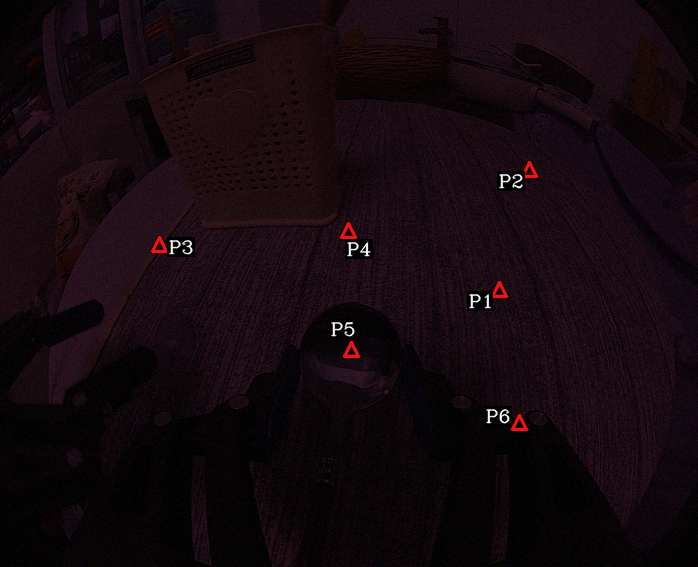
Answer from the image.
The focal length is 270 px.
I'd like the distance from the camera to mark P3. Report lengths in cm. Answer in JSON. {"result_cm": 22.2}
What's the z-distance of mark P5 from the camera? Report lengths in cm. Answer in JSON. {"result_cm": 11.1}
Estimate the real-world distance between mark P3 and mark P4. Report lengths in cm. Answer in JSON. {"result_cm": 19.1}
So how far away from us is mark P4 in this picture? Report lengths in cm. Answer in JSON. {"result_cm": 21.0}
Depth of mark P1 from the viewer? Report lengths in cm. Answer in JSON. {"result_cm": 16.6}
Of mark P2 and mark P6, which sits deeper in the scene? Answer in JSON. {"result": "mark P2"}
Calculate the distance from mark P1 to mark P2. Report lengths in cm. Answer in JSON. {"result_cm": 25.3}
